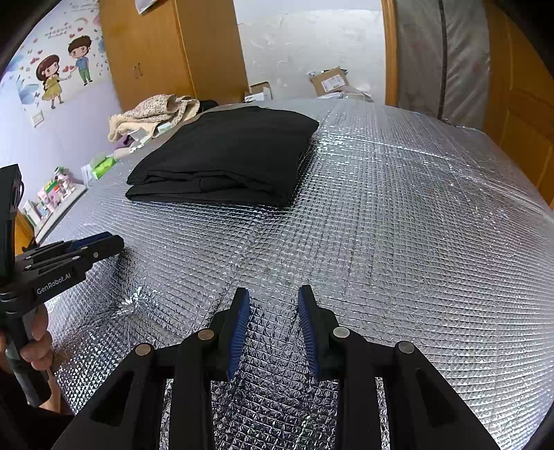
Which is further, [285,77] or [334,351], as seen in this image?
[285,77]

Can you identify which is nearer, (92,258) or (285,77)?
(92,258)

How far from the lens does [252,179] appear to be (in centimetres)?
17.4

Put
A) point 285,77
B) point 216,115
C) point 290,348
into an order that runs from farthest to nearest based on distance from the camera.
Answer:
point 285,77 → point 216,115 → point 290,348

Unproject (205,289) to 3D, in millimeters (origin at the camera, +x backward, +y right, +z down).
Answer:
(-140, -49, 36)

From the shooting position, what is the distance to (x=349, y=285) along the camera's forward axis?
129mm

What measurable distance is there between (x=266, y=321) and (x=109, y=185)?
0.394 metres

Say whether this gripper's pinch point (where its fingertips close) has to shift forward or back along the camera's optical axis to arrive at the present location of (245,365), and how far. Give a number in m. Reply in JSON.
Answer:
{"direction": "back", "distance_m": 0.024}

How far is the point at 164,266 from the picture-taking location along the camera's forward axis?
159mm

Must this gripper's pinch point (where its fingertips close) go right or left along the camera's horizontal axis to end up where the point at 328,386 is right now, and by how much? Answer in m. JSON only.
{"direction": "right", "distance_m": 0.027}

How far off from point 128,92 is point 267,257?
164.8 cm

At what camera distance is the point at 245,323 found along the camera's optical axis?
0.104m

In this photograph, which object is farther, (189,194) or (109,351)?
(189,194)

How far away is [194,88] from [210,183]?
107.7cm

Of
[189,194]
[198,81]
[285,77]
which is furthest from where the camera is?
[285,77]

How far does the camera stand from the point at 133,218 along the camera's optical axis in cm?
21.3

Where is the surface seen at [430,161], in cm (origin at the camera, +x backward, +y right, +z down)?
(-21.8, 20.6, -10.2)

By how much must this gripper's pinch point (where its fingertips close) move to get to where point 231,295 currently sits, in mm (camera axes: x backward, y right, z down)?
(-6, -30, 1)

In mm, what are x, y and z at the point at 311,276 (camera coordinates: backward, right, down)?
(-137, 23, 25)

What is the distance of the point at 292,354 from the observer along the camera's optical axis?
0.106 m

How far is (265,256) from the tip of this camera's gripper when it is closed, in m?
0.035

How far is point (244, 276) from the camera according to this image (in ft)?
0.472

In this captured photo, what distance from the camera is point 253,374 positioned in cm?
10.1

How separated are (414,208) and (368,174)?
64 millimetres

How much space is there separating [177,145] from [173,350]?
26.4cm

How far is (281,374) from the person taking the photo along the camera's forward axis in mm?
99

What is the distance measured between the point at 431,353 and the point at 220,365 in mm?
116
